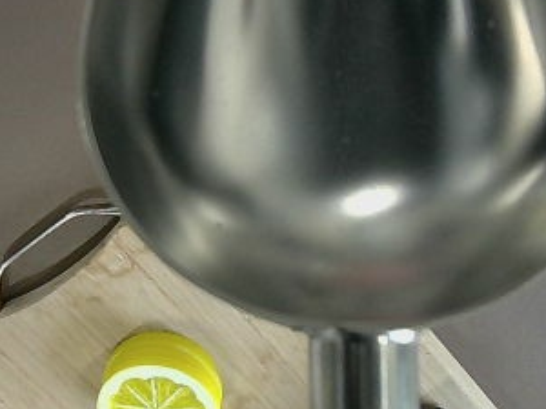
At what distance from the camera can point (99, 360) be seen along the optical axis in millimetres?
419

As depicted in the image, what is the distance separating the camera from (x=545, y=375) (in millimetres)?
424

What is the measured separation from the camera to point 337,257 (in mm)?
112

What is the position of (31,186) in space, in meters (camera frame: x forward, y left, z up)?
(0.401, 0.114, 0.009)

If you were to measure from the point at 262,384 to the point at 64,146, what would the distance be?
0.495 ft

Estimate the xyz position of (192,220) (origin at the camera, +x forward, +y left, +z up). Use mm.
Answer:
(118, 11, -2)

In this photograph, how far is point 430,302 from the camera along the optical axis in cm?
11.9

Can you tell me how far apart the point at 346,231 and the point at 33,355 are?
344mm

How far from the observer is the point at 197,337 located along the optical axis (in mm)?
410

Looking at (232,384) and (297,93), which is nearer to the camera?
(297,93)

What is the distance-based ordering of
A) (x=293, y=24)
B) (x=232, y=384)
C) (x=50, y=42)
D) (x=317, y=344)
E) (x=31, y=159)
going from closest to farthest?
(x=293, y=24), (x=317, y=344), (x=50, y=42), (x=31, y=159), (x=232, y=384)

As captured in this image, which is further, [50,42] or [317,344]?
[50,42]

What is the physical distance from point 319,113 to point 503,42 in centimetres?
2.5

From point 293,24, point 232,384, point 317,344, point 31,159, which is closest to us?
point 293,24

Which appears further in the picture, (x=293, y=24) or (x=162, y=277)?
(x=162, y=277)

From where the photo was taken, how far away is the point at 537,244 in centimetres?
12.1

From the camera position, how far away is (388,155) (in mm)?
106

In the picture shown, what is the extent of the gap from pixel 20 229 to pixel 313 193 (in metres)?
0.328

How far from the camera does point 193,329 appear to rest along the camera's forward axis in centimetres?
40.8

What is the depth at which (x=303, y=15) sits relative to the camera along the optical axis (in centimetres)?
10.4

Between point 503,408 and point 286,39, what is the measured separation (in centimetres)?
37.2

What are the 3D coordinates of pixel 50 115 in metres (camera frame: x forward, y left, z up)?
(0.385, 0.101, 0.041)

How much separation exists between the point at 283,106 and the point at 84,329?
328 mm
